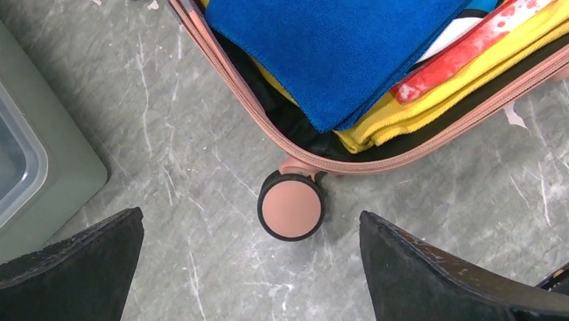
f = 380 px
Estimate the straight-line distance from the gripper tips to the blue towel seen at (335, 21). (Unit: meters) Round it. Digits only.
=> 0.16
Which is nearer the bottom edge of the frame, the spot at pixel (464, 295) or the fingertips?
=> The spot at pixel (464, 295).
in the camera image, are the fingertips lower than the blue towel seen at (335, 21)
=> Yes.
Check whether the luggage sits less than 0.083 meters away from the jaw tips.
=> No.
